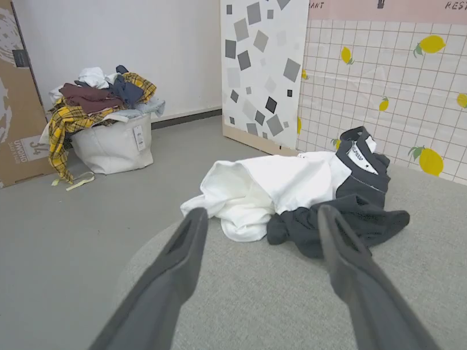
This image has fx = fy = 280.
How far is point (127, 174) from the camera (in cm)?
129.2
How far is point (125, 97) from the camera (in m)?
1.163
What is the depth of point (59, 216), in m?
0.992
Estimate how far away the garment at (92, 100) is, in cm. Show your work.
Real span ≈ 21.8 cm
Endpoints: (63, 96), (120, 105)
Apparent span = √((120 - 63)² + (105 - 96)²) = 58 px
Depth = focal length · real span / apparent span = 280 · 21.8 / 58 = 105.2 cm
